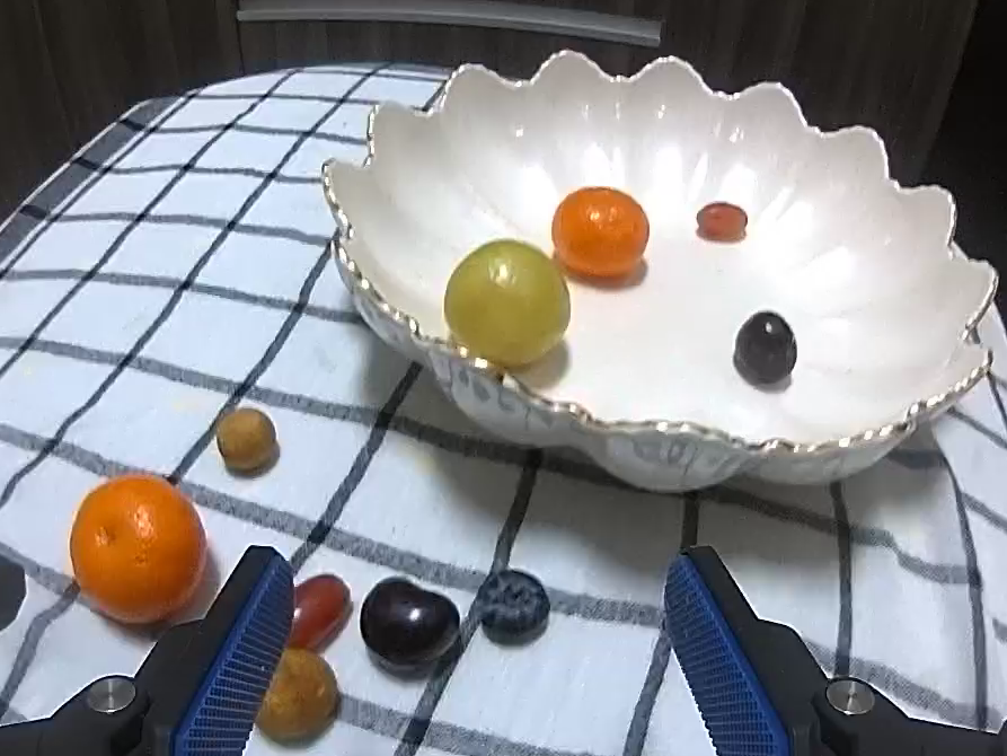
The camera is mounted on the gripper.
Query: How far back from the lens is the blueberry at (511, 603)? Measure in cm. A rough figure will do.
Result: 20 cm.
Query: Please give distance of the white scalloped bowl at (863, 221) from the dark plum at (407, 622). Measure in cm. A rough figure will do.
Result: 29 cm.
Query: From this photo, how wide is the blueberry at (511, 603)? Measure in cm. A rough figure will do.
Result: 2 cm.
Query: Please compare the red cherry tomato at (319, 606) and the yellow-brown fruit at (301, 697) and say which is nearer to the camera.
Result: The yellow-brown fruit.
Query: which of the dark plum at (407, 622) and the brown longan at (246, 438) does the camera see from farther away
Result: The brown longan.
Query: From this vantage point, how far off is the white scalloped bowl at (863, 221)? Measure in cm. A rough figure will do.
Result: 31 cm.
